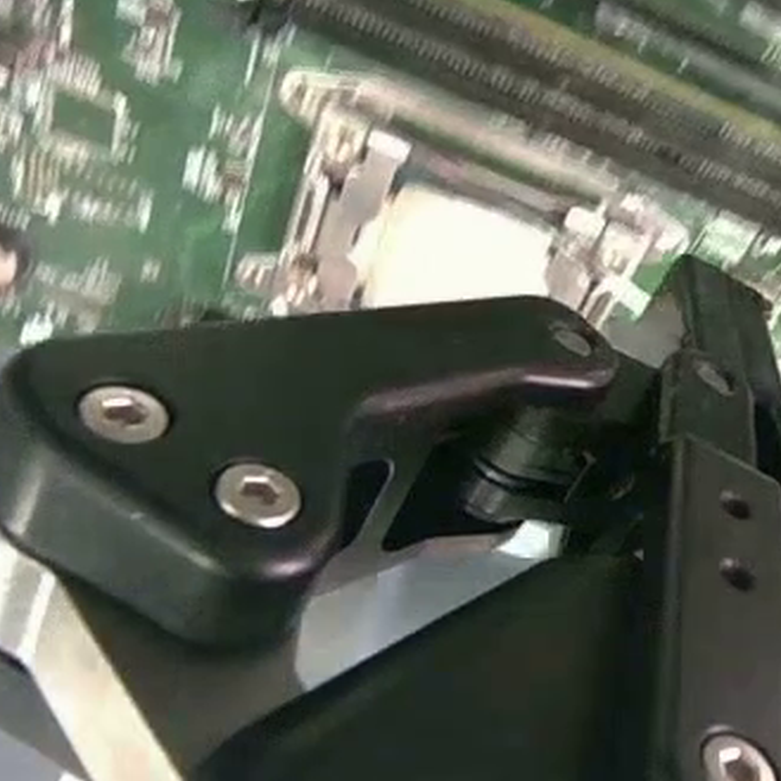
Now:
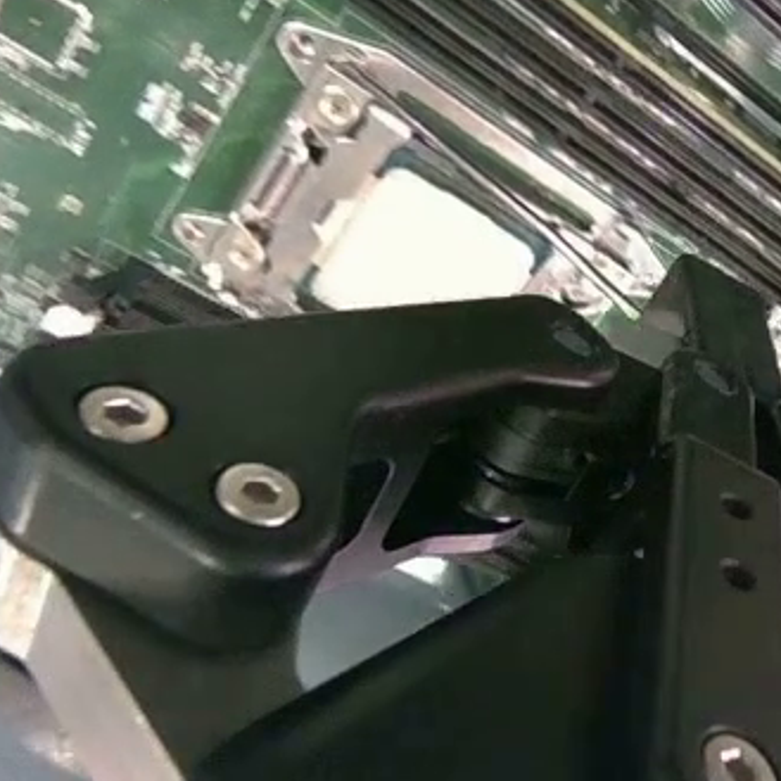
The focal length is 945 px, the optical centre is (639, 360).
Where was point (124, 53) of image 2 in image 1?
[161, 131]
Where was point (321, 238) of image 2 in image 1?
[354, 262]
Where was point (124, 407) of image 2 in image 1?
on the gripper
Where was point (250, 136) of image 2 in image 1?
[280, 181]
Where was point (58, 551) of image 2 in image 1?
on the gripper
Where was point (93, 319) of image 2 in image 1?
hidden
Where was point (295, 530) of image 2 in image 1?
on the gripper
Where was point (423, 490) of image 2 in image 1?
on the gripper
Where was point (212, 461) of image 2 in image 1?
on the gripper
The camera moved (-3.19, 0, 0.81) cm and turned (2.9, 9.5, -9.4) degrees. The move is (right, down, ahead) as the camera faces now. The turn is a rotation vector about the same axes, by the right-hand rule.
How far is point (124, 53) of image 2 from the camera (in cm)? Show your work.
In image 1: (161, 131)
Lens distortion: small
Without the rotation = (161, 131) rotated by (-2.9, -9.5, 9.4) degrees = (0, 66)
Parallax in x = 0 - 124 = -124 px
Pixels from centre = 0 - 639 = -639 px
Depth = (focal length * move right - pixels from centre * move ahead) / parallax = (945 * (-3.19) - (-639) * 0.81) / (-124) = (-3014.55 - (-517.59)) / (-124) = -2496.96 / (-124) = 20.1 cm
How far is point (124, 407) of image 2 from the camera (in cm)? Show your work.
In image 1: it moves with the camera, so can't triangulate
Estimated depth ~ 7.4 cm
